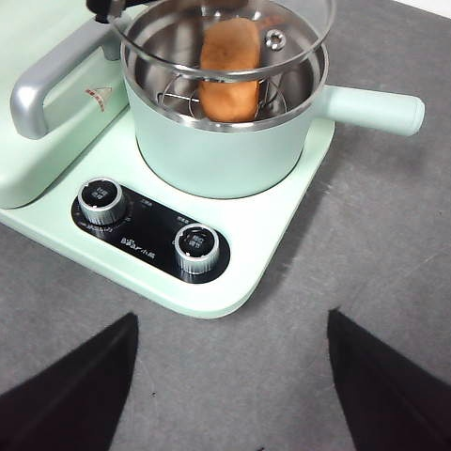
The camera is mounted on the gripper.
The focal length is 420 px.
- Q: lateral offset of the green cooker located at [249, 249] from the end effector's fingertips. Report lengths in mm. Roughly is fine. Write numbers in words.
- right thirteen millimetres
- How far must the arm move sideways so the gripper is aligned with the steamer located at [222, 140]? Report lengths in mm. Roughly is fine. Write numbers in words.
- left seven millimetres
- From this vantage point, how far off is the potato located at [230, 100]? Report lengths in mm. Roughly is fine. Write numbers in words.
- three hundred twenty-seven millimetres
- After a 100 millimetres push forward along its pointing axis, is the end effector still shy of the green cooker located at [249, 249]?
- yes
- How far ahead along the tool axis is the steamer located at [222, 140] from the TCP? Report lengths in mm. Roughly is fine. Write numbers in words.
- one hundred ninety-two millimetres
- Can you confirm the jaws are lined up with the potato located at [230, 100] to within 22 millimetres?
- no
